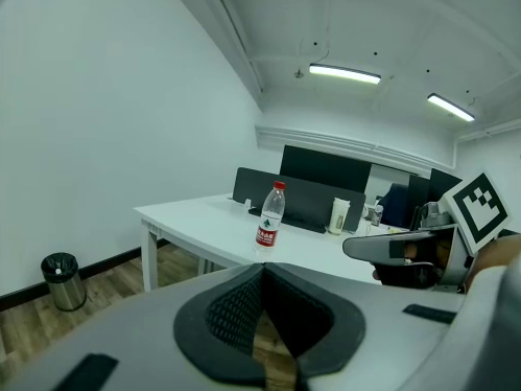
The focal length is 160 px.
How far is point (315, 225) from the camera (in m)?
0.85
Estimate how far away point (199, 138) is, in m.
1.83
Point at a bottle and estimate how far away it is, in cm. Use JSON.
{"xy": [274, 205], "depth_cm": 44.6}
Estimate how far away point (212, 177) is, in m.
2.28
